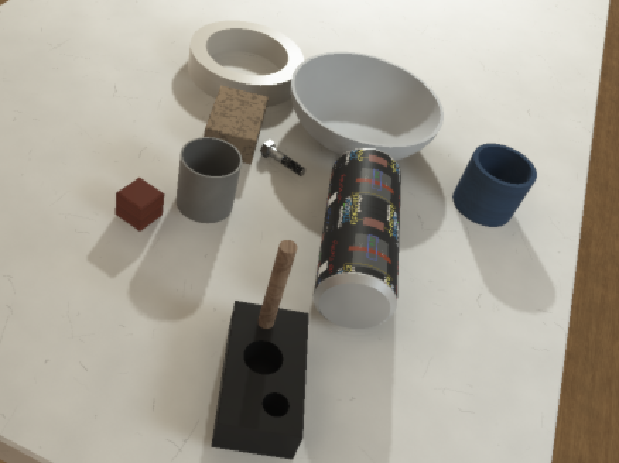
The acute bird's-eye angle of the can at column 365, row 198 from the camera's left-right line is 83°.
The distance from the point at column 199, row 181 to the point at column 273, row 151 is 10.2 cm.
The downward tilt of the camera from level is 44°.
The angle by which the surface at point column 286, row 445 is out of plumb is 0°.
